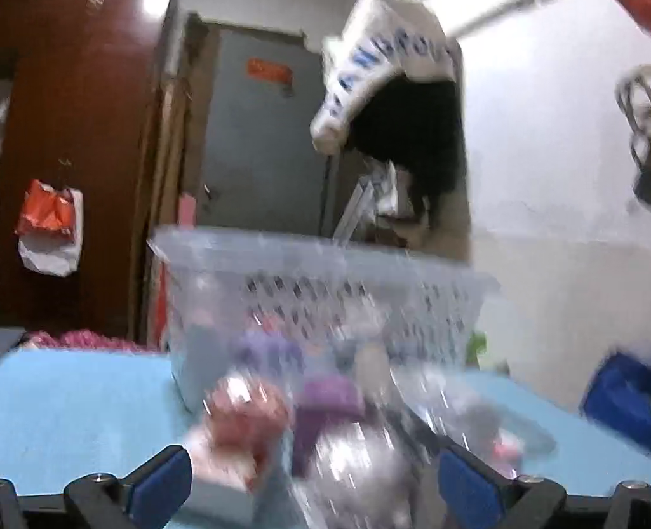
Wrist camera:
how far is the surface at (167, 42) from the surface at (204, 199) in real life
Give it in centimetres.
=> My estimate is 100 cm.
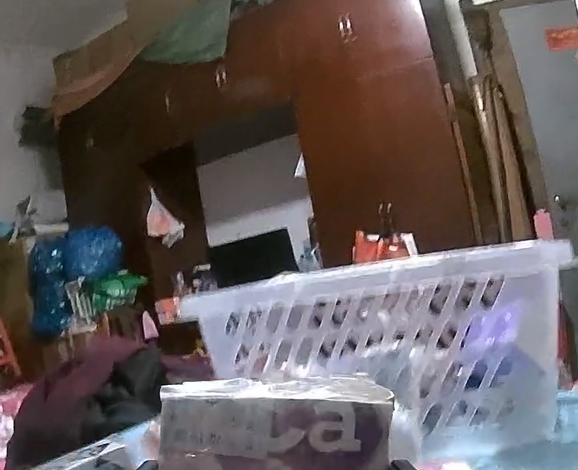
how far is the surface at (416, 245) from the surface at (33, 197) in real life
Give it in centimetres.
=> My estimate is 277 cm.
